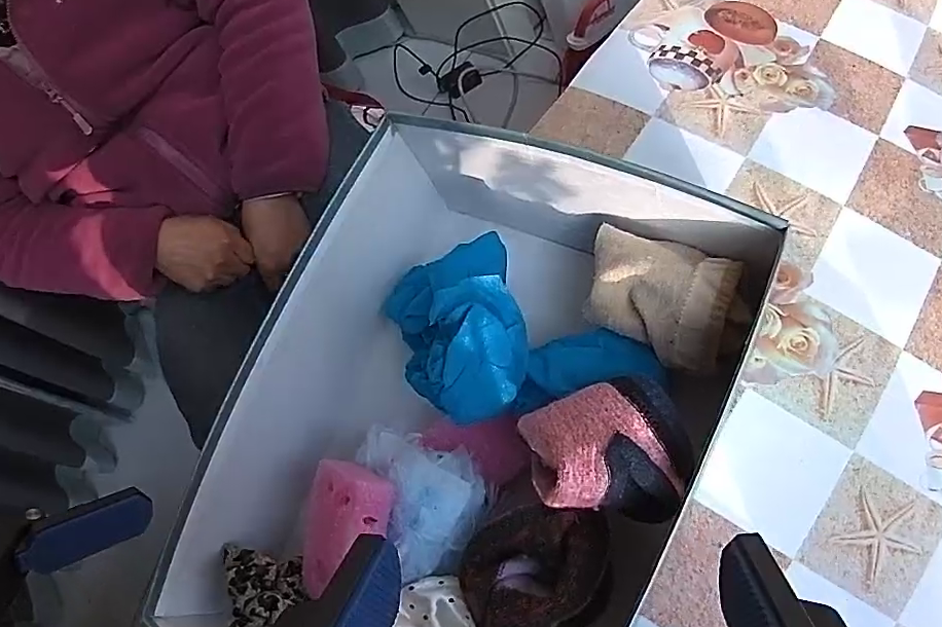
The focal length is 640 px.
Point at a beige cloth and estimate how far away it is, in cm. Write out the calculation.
Pixel: (657, 293)
Endpoints: (594, 284), (726, 319)
Apparent size = √((726 - 594)² + (319 - 284)²) = 137 px
Real size ≈ 6.1 cm
Depth = focal length · real size / apparent size = 640 · 6.1 / 137 = 28.5 cm
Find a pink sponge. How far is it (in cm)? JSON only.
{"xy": [349, 502], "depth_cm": 26.2}
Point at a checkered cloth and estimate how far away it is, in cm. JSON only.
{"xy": [903, 293], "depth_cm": 30.7}
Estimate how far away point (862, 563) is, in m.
0.276
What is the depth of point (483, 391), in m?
0.278
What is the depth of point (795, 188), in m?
0.336
